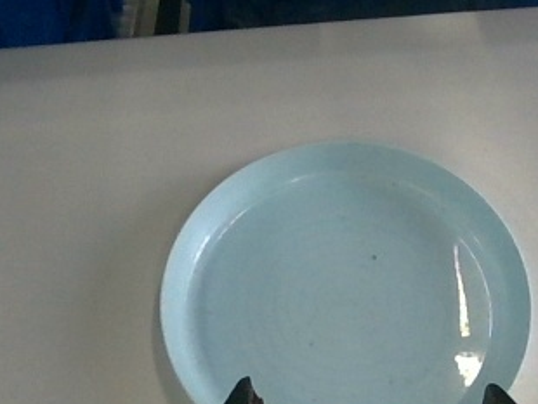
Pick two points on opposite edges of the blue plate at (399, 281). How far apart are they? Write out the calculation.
Physical span ≈ 18.4 cm
Endpoints: (164, 278), (527, 283)
Span in pixels = sqrt((527 - 164)^2 + (283 - 278)^2) = 363 px
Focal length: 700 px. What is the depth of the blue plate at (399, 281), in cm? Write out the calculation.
Distance from the camera = focal length * physical span / span in pixels = 700 * 18.4 / 363 = 35.5 cm
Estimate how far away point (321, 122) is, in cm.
42.7
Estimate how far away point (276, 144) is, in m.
0.418
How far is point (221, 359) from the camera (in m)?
0.343
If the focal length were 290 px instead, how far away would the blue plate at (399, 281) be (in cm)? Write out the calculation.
Distance from the camera = focal length * physical span / span in pixels = 290 * 18.4 / 363 = 14.7 cm
